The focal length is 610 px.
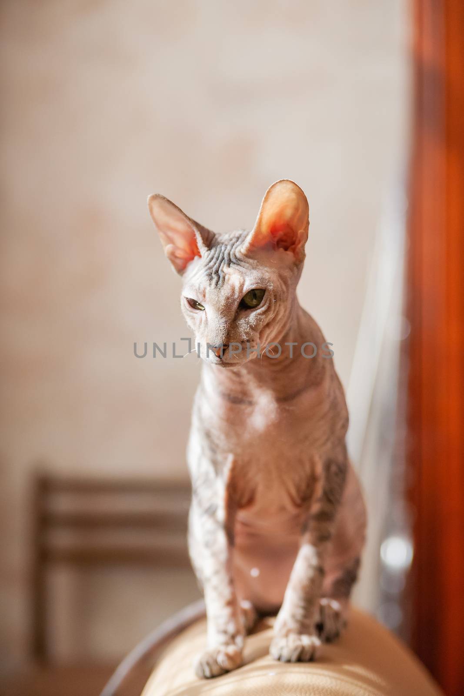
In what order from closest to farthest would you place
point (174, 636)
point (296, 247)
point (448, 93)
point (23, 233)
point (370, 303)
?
point (296, 247) < point (174, 636) < point (448, 93) < point (370, 303) < point (23, 233)

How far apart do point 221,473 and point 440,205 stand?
44.6 inches

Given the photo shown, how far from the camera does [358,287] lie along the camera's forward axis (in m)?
1.73

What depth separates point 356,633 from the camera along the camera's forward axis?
22.9 inches

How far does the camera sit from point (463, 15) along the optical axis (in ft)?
4.69

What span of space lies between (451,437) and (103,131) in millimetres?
1380

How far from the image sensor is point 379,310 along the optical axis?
168 cm

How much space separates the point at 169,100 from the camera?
1.89 meters

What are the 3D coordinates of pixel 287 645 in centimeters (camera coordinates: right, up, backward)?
(4, -23, -47)

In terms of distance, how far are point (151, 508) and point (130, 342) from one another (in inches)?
21.2

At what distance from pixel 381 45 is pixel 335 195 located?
0.51 metres

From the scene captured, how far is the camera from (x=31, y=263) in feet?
6.63

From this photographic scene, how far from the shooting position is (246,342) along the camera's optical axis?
42cm

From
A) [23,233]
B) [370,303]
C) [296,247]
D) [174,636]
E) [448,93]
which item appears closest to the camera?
[296,247]

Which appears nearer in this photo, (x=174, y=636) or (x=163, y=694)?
(x=163, y=694)

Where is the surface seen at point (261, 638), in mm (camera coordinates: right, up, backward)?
(25, -248, -520)

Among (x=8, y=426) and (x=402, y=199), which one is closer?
(x=402, y=199)

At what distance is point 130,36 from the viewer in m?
1.89

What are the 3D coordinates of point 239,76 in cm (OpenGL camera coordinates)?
(2, 85, -190)

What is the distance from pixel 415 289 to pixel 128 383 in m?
0.93

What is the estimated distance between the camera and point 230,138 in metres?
1.87

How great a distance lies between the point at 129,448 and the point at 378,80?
4.57 ft

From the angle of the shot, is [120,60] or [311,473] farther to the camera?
[120,60]
